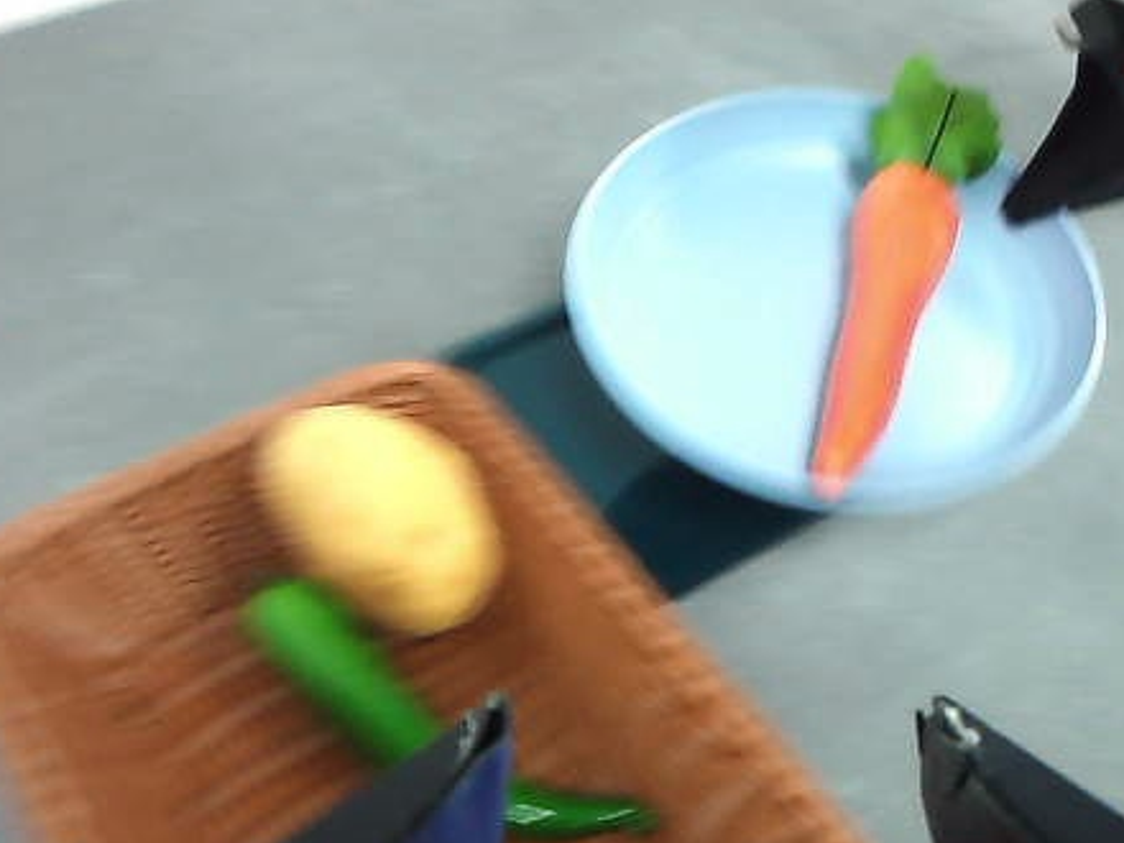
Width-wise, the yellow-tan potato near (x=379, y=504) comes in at 65 millimeters.
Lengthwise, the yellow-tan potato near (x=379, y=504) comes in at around 96 millimeters.
